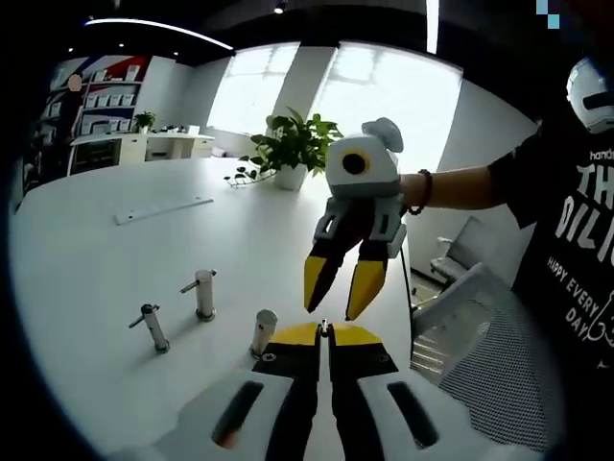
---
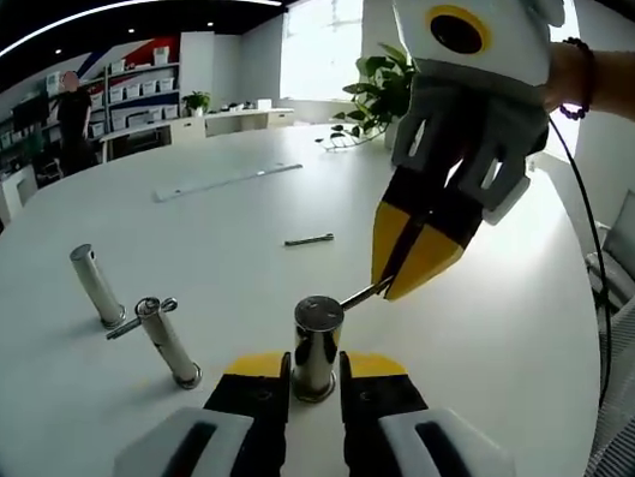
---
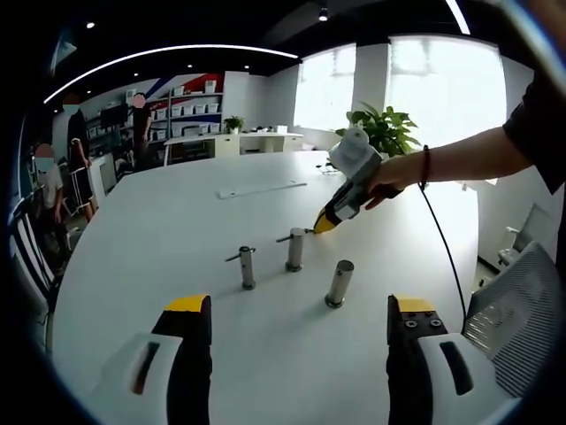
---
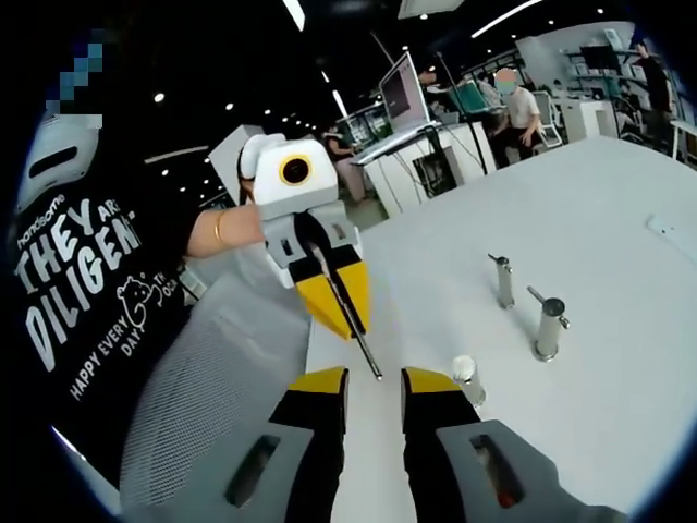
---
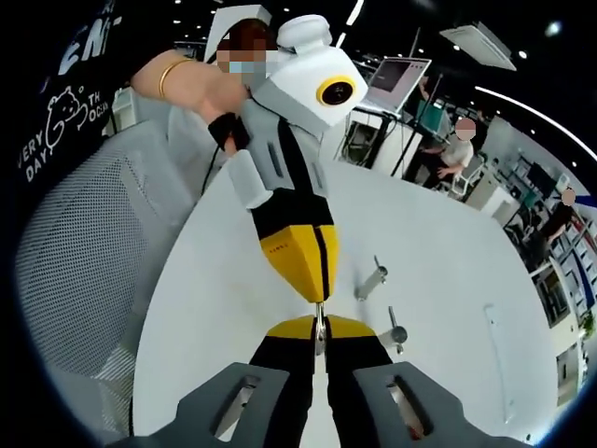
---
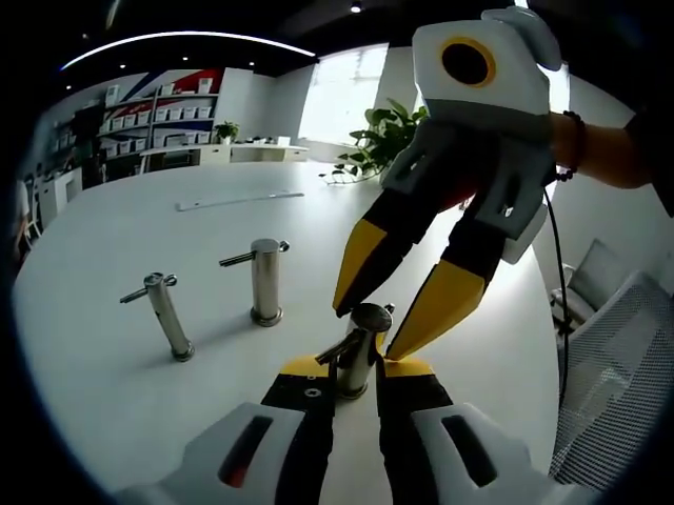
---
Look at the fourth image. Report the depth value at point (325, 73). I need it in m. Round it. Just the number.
3.3
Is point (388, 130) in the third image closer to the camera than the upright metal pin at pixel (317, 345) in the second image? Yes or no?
no
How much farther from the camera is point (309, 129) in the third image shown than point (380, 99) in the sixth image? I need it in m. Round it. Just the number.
1.3
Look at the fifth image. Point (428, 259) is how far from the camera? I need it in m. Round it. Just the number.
0.3
